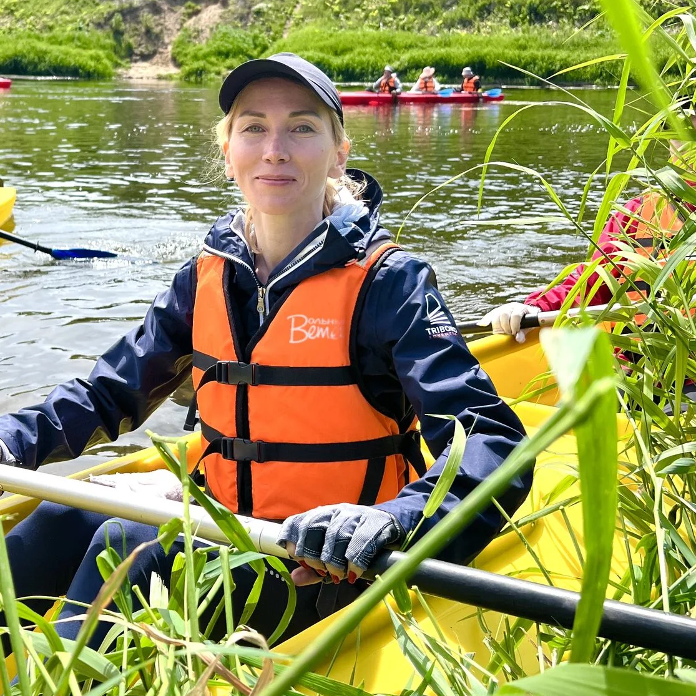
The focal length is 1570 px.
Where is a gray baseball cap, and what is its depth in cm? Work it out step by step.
Pixel: (280, 70)
Edge pixels: (226, 77), (336, 87)
Size in pixels = sqrt((336 - 226)**2 + (87 - 77)**2) = 110 px
True size ~ 14.5 cm
Depth = focal length * true size / size in pixels = 1570 * 14.5 / 110 = 207.0 cm
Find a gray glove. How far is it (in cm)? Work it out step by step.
Pixel: (341, 536)
Edge pixels: (277, 540), (406, 532)
Size in pixels = sqrt((406 - 277)**2 + (540 - 532)**2) = 129 px
True size ~ 12.7 cm
Depth = focal length * true size / size in pixels = 1570 * 12.7 / 129 = 154.6 cm
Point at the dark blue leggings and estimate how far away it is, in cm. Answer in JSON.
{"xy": [38, 580], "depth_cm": 183.7}
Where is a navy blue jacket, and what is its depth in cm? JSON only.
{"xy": [385, 368], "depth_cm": 192.6}
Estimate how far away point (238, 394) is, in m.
1.973
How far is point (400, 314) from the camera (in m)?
1.879
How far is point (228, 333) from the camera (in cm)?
201.1
